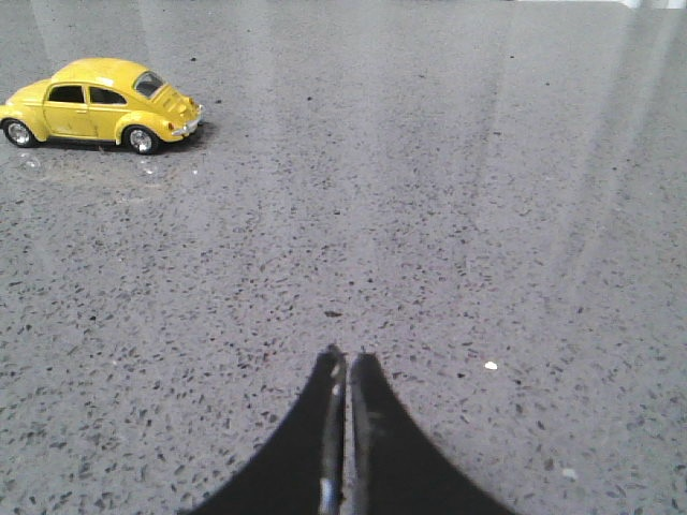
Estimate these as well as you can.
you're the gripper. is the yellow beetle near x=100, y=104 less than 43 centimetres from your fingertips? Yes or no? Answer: Yes.
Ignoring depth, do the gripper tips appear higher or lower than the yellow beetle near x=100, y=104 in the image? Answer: Lower.
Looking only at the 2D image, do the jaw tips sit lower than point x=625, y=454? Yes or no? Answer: No.
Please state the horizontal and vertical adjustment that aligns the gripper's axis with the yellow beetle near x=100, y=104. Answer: Left 12.9 centimetres, then up 4.3 centimetres.
